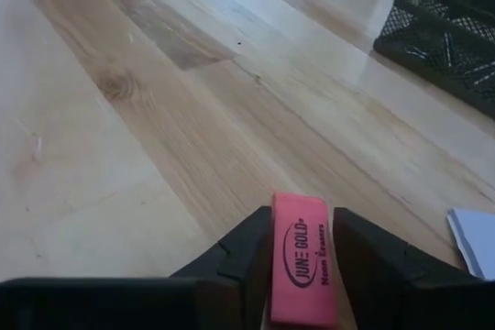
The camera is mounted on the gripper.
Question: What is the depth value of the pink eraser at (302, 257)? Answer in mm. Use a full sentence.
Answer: The scene depth at the pink eraser at (302, 257) is 90 mm.

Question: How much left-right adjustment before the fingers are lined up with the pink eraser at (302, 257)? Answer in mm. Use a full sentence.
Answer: I need to move sideways to line up with the pink eraser at (302, 257), and the move is 2 mm left.

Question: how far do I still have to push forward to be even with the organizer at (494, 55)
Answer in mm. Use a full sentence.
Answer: Projected onto the approach axis, the distance from the fingertips to the organizer at (494, 55) comes to 90 mm.

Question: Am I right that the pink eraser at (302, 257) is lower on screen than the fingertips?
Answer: Yes.

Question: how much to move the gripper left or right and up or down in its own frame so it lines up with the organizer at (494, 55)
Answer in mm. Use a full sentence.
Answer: The sideways and vertical offset from the gripper's axis to the organizer at (494, 55) is 118 mm right and 55 mm up.

